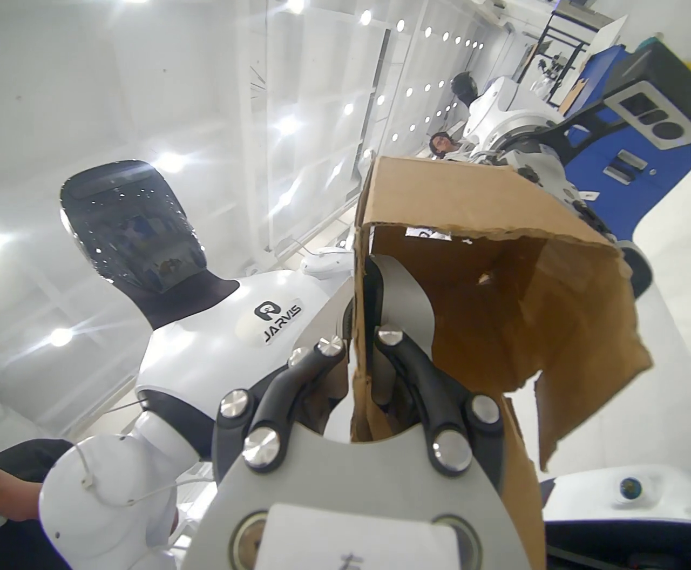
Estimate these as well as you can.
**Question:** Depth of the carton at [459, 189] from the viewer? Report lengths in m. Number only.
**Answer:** 0.10

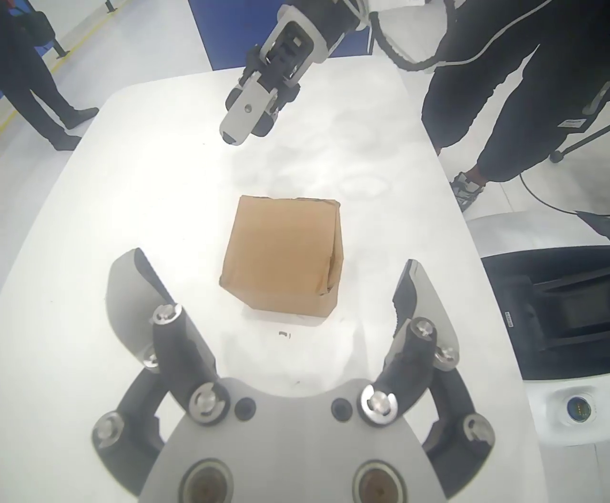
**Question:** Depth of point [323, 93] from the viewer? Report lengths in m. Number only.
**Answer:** 0.39

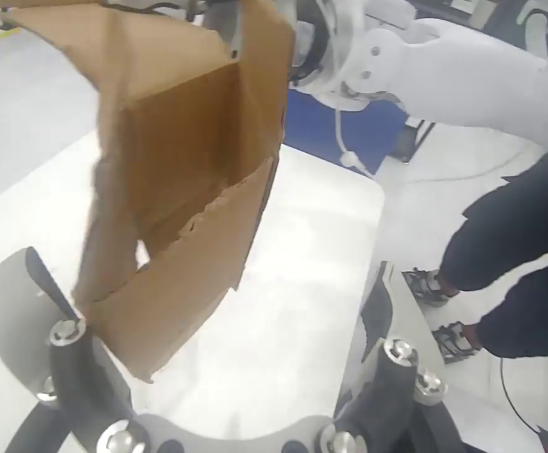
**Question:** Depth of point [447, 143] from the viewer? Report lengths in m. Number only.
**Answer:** 2.36

